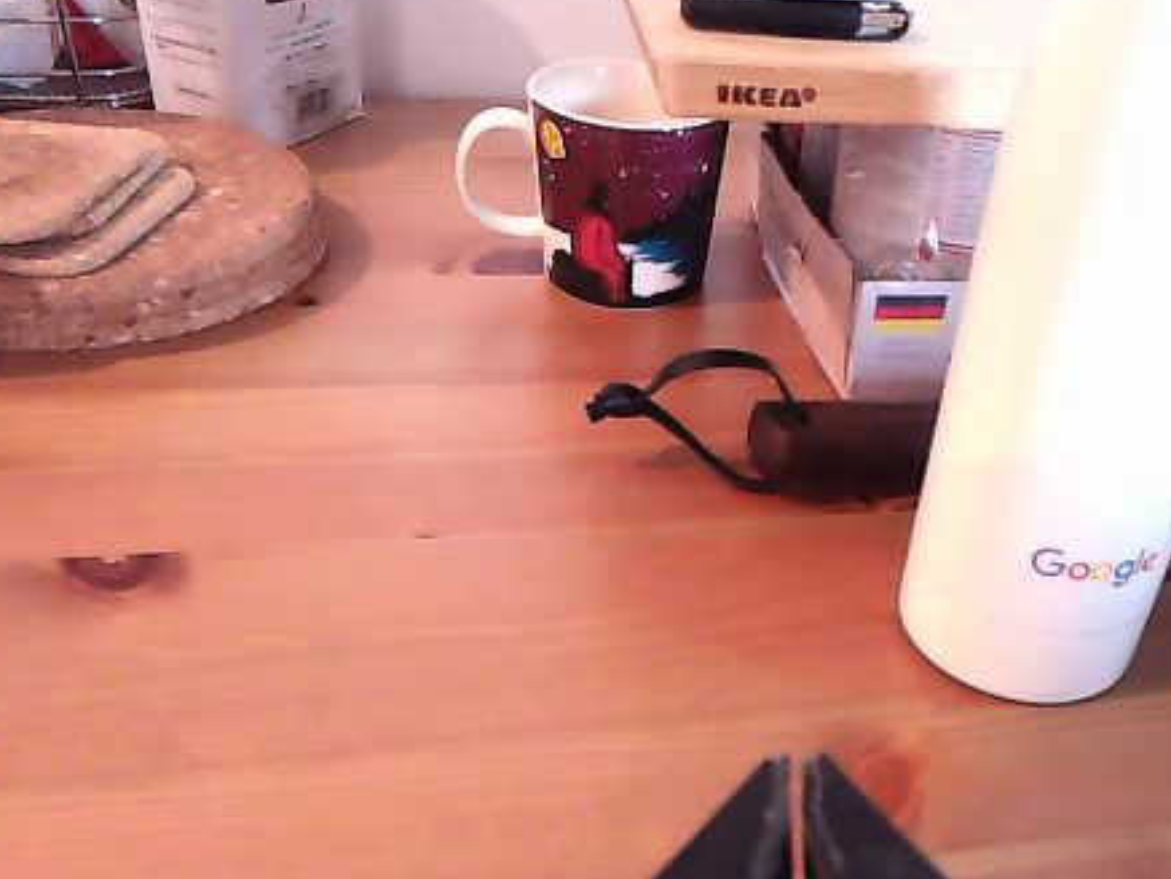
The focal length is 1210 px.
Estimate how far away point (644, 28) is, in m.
0.359
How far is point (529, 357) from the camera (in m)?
0.478
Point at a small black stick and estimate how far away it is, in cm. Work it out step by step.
Location: (794, 9)
Endpoints: (681, 5), (908, 15)
Apparent size = sqrt((908 - 681)^2 + (15 - 5)^2) = 227 px
Physical size: about 7.0 cm
Depth = focal length * physical size / apparent size = 1210 * 7.0 / 227 = 37.3 cm
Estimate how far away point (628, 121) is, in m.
0.520
